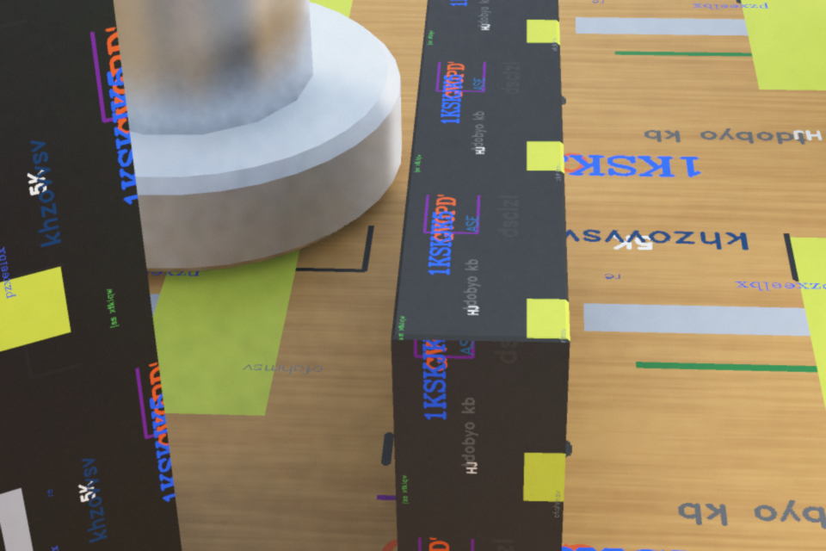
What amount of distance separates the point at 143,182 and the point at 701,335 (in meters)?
0.176

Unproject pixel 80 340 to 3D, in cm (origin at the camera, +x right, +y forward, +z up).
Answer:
(-6.9, 36.6, -1.4)

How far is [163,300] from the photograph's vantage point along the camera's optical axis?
54.5cm

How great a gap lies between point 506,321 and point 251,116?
21.3 cm

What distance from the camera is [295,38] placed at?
56.8 cm

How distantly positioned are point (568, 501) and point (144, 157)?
0.179 meters

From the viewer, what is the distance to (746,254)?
561 mm

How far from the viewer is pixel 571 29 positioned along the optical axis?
0.695m

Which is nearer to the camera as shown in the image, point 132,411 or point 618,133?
point 132,411

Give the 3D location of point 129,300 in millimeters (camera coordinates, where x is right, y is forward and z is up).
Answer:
(-59, 366, -5)

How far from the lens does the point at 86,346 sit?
0.367 m

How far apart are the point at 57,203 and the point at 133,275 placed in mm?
25

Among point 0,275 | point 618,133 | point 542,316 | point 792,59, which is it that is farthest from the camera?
point 792,59

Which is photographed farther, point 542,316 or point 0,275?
point 542,316

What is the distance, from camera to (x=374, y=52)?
1.985ft

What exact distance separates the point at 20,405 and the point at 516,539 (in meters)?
0.115

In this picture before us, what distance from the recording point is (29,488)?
0.380 m

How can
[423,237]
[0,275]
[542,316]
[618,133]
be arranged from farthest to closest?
[618,133]
[423,237]
[542,316]
[0,275]

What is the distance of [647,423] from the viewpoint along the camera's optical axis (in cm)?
49.1

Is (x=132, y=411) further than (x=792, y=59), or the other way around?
(x=792, y=59)

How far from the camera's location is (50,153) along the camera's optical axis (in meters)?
0.340

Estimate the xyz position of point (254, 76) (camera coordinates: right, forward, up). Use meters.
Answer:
(-0.050, 0.557, 0.063)
